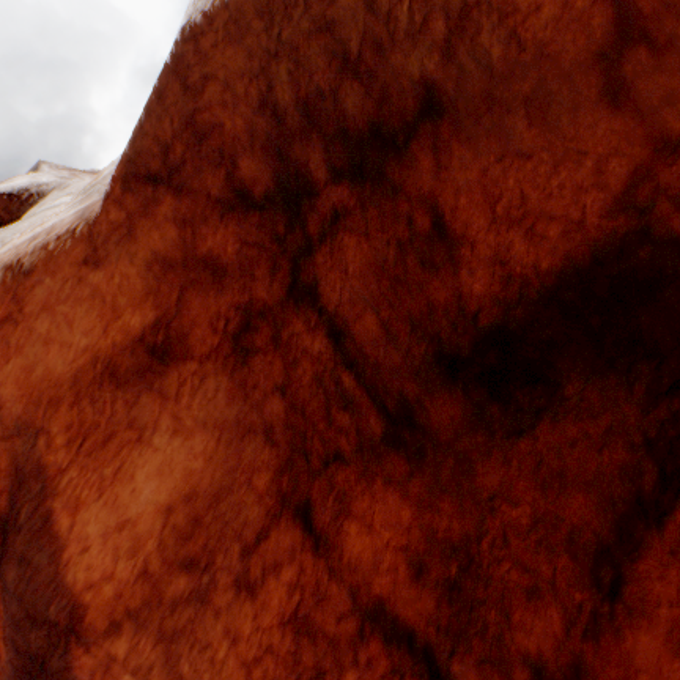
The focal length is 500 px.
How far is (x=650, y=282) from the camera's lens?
1616mm

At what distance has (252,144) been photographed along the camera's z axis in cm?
283

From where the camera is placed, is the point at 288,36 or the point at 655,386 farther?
the point at 288,36

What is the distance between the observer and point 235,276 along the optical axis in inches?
126

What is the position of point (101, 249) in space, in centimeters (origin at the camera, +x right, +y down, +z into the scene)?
(-153, -56, 359)

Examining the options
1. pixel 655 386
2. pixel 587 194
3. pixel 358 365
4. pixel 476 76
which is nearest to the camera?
pixel 655 386

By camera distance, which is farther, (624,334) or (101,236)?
(101,236)

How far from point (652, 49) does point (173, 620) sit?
11.6ft

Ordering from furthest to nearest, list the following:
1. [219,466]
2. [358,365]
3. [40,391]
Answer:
[40,391] > [219,466] > [358,365]

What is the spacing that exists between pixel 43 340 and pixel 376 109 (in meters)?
2.81

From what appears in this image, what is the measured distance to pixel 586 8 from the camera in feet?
5.64

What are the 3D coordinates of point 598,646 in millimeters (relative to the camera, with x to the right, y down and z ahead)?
(884, 1047, 1523)

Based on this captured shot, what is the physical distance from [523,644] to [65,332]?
336 centimetres

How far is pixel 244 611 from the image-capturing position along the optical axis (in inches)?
103

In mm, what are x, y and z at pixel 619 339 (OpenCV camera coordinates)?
(970, 2, 1658)

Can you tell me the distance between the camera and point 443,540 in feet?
6.53

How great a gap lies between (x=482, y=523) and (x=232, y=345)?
75.0 inches

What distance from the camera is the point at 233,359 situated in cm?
319

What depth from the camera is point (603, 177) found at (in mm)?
1723

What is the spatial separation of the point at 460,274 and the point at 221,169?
1.69 m

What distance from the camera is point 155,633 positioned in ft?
9.68

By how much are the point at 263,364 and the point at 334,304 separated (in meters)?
0.74

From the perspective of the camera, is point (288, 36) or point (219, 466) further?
point (219, 466)
